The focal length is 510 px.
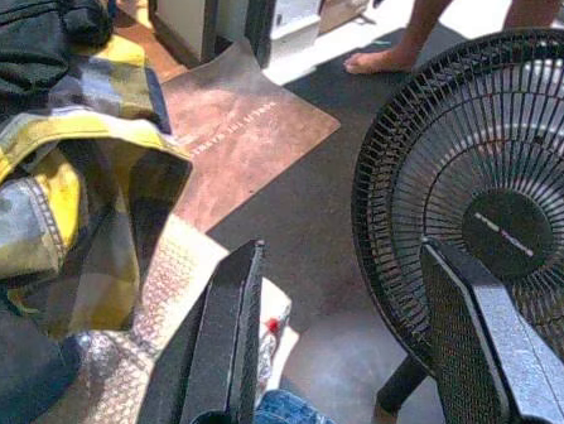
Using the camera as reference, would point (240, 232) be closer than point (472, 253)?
No

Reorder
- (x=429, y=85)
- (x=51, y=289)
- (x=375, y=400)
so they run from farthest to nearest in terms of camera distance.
(x=375, y=400), (x=429, y=85), (x=51, y=289)

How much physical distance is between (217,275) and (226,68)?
1.161 metres

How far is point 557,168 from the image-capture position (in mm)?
397

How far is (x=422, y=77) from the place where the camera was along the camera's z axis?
464 mm

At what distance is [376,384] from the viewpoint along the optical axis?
799 mm

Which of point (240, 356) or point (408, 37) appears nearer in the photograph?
point (240, 356)

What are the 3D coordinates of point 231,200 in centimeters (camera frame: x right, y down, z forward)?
(-9.7, -2.3, 98.7)

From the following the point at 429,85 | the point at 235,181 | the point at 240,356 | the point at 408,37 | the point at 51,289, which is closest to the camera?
the point at 240,356

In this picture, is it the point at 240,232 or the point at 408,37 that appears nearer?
the point at 240,232

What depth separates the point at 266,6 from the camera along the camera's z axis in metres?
1.165

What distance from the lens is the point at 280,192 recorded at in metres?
1.019

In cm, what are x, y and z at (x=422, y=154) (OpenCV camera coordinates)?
(13.2, -5.4, 47.8)

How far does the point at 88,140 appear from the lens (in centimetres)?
33.6

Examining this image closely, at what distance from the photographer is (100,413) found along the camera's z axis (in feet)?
1.713

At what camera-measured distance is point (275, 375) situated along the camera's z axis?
777 millimetres

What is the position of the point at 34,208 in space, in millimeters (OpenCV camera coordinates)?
(-138, -2, 286)

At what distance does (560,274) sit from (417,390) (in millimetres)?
443

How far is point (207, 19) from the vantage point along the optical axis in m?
1.120

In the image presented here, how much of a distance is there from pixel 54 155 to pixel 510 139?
1.136ft

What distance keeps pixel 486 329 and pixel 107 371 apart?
537 mm

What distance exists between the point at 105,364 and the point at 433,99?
43.0 cm

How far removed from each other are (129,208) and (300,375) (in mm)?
478
